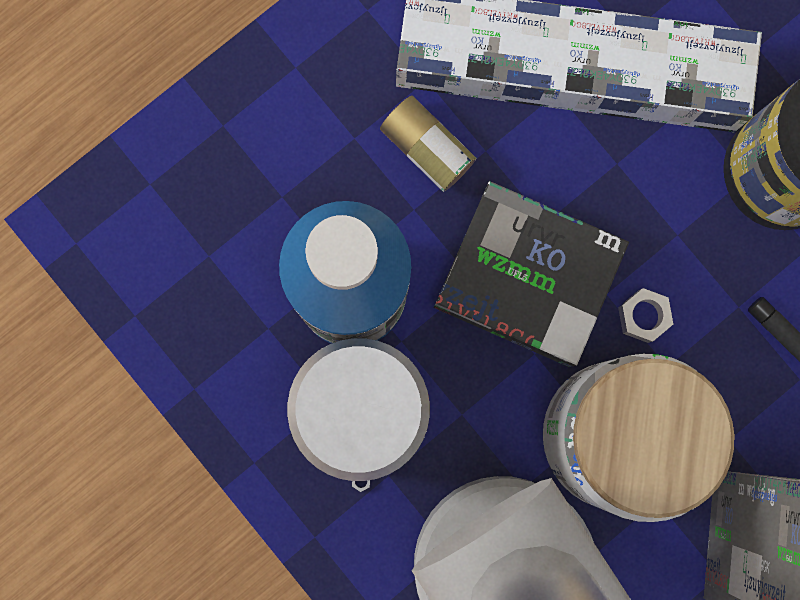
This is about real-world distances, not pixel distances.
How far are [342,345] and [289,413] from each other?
0.130 ft

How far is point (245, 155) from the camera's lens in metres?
0.742

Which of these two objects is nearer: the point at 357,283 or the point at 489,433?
the point at 357,283

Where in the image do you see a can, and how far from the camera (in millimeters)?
[358, 409], 609 millimeters

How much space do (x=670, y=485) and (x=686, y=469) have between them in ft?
0.035

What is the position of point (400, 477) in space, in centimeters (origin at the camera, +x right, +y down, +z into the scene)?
(0.0, 9.8, 72.7)

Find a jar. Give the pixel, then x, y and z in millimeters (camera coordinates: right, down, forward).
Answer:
(639, 437), at (112, 64, 620)

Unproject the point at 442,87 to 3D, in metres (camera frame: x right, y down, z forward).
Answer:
(0.024, -0.118, 0.734)

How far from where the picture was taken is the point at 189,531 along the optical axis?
144.6 centimetres

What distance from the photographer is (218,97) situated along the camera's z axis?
0.745 metres

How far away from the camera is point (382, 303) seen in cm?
59.5

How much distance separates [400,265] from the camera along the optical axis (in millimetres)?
597

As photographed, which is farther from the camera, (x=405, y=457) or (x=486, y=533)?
(x=405, y=457)

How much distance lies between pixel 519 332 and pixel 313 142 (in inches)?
6.25

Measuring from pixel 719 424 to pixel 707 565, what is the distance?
5.29 inches

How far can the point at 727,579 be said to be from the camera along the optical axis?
679 mm

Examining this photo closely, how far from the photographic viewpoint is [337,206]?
23.72 inches

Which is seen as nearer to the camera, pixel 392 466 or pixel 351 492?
pixel 392 466

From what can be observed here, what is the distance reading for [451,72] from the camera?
70.9 cm
